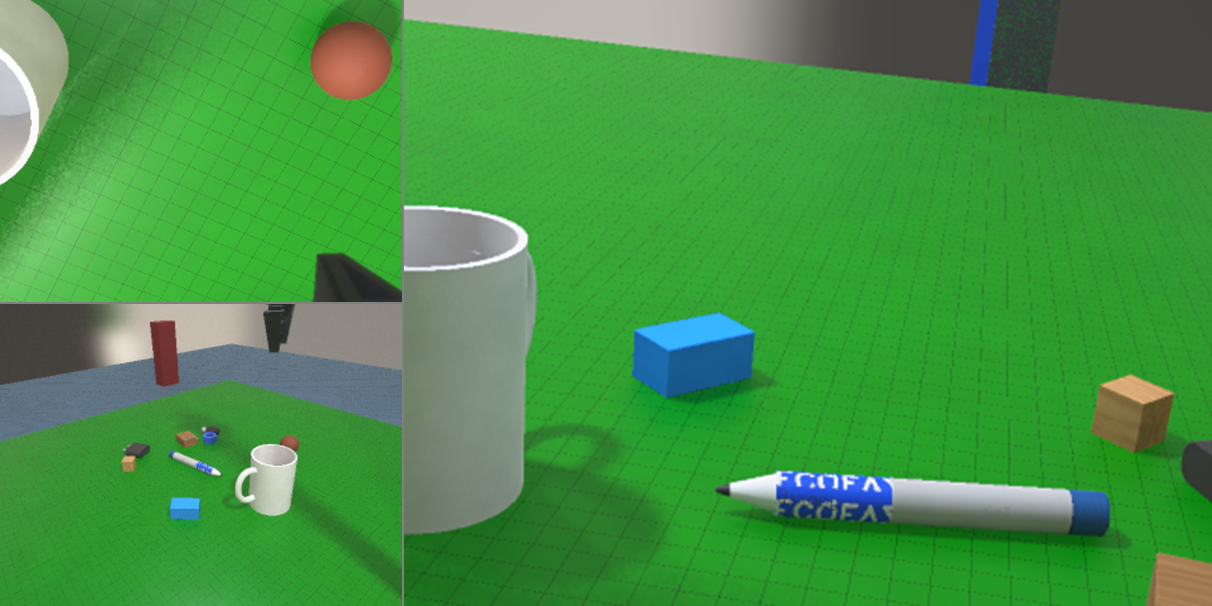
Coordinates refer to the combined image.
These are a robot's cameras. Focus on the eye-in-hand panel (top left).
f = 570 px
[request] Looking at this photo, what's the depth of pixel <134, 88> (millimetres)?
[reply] 334
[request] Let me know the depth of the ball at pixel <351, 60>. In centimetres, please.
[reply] 29.6
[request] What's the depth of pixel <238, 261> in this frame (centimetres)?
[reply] 38.8
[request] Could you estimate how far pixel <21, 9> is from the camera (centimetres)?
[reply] 28.5
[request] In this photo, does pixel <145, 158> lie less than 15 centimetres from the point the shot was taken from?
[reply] No.
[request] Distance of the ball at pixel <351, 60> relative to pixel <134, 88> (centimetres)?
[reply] 12.2
